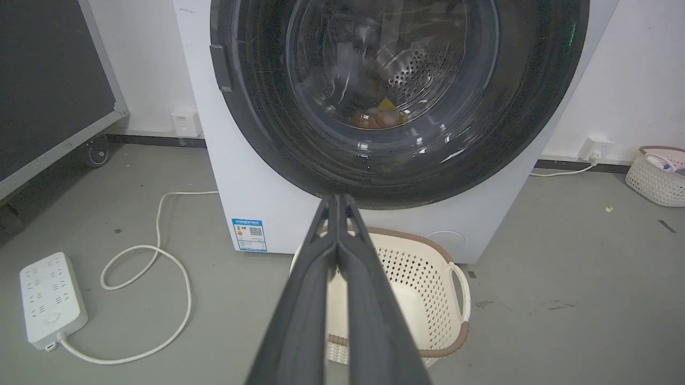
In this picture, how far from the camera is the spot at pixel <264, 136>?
42.7 centimetres
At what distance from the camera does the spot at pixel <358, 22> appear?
38.6 centimetres
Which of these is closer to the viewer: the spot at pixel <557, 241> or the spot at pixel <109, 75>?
The spot at pixel <557, 241>
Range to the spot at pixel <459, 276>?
46.4 centimetres
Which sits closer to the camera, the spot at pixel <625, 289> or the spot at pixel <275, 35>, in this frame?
The spot at pixel <275, 35>
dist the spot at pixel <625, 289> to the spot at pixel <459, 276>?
58.2 centimetres
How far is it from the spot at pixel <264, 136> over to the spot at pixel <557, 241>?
89.5 centimetres
